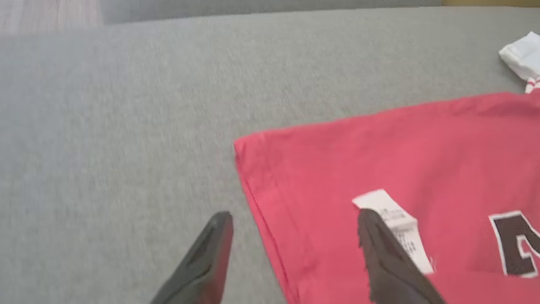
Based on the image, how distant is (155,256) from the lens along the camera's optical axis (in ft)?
0.578

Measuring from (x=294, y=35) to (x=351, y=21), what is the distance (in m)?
0.072

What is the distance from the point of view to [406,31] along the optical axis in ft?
1.130

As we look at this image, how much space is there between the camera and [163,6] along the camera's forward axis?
0.451 metres

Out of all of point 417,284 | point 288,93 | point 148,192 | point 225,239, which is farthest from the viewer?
point 288,93

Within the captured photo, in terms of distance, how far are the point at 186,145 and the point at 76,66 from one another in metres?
0.126

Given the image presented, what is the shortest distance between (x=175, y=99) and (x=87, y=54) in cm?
9.5

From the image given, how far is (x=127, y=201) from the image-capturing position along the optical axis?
0.195 m

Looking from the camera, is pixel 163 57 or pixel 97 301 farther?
pixel 163 57

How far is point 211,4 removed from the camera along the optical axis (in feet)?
1.510

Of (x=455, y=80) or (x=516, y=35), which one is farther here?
(x=516, y=35)

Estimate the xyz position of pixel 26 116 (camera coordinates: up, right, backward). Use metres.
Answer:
(0.025, -0.170, -0.235)

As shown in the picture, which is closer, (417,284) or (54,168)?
(417,284)

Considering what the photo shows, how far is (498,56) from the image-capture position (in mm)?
328

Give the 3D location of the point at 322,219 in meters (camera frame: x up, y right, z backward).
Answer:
(-0.041, 0.032, -0.191)

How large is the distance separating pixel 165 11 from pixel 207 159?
0.318m

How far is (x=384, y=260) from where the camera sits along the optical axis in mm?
79

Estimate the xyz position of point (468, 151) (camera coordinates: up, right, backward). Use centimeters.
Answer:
(0.1, 14.9, -23.2)

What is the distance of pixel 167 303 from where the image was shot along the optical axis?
2.65 inches

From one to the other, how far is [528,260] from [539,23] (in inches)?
14.70

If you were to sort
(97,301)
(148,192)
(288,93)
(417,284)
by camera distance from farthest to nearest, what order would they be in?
1. (288,93)
2. (148,192)
3. (97,301)
4. (417,284)

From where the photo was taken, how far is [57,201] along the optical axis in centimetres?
19.4

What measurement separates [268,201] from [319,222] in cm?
3.4
